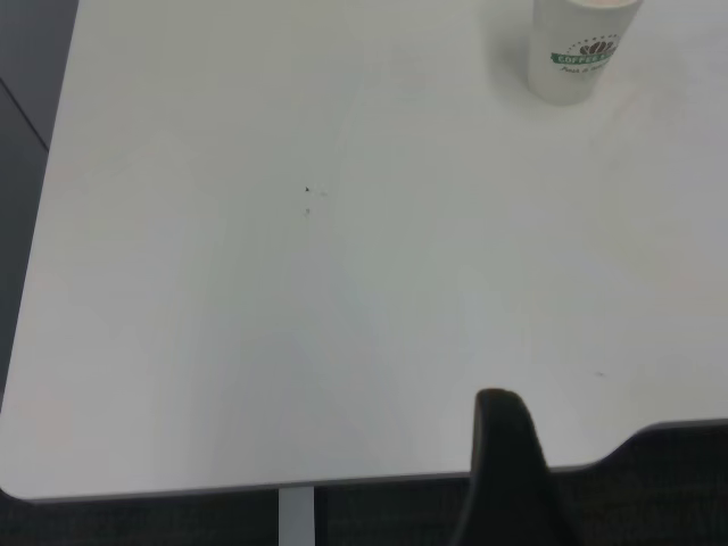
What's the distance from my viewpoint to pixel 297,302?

approximately 533 millimetres

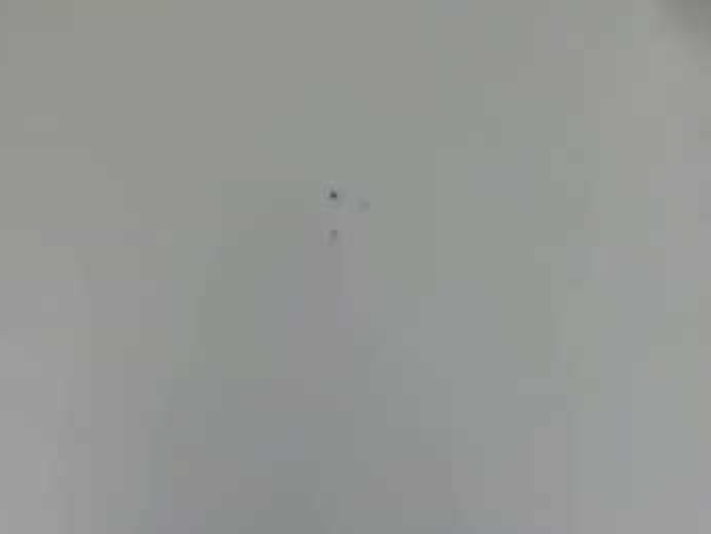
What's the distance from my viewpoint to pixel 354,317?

approximately 551 millimetres

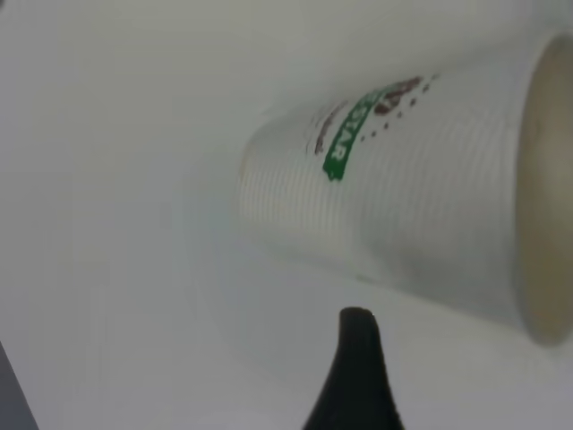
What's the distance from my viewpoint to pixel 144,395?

approximately 423 millimetres

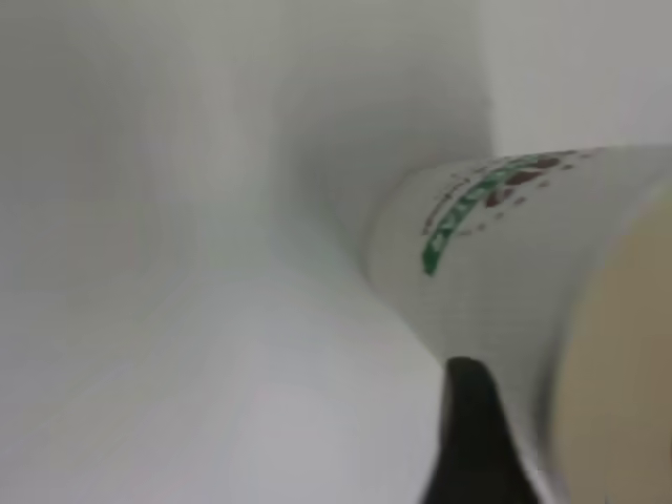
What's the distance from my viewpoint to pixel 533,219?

approximately 137 millimetres

